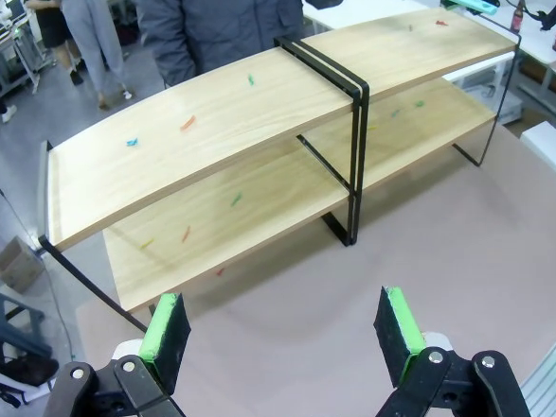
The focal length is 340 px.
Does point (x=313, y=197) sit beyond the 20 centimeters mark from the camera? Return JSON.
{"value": true}
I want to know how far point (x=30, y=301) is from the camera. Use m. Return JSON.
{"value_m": 1.585}
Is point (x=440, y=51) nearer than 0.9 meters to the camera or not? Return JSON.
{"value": true}
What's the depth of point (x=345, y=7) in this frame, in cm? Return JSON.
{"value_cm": 140.7}
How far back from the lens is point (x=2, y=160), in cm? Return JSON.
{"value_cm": 231.5}
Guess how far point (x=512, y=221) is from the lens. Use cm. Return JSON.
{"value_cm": 64.9}
